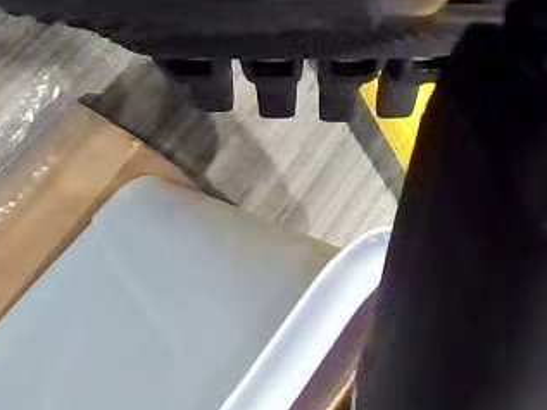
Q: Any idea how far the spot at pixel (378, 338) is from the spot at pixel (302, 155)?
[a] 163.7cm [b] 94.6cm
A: [b]
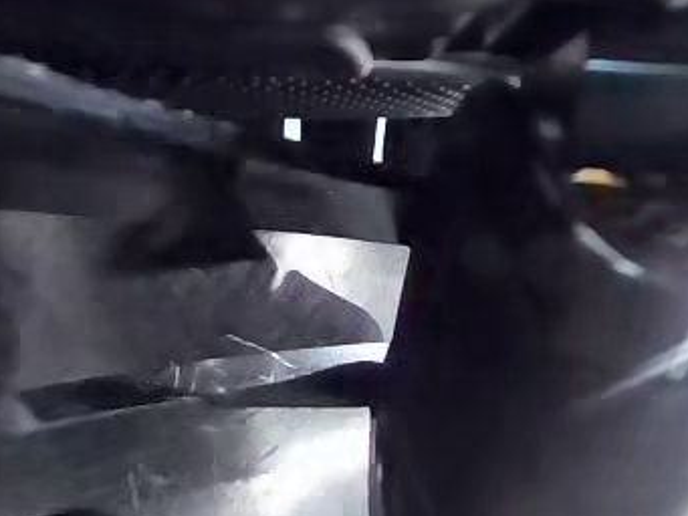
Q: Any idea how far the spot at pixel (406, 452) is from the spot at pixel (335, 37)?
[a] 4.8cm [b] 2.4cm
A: [a]
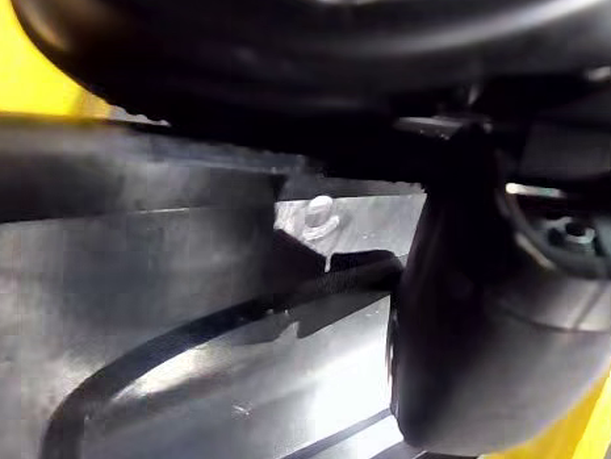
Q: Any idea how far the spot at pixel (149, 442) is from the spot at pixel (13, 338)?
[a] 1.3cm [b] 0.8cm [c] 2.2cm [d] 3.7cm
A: [d]
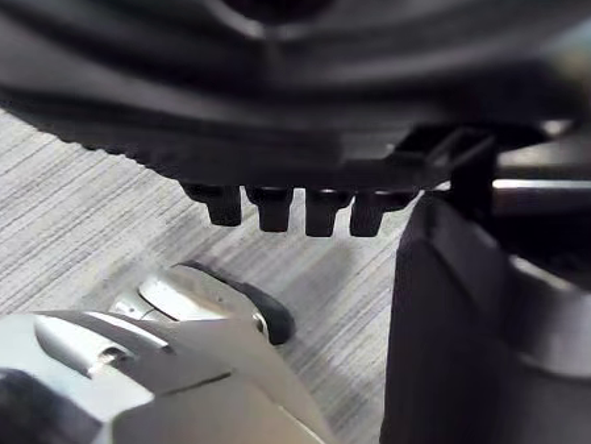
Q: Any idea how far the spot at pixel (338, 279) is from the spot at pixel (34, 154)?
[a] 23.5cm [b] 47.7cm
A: [b]
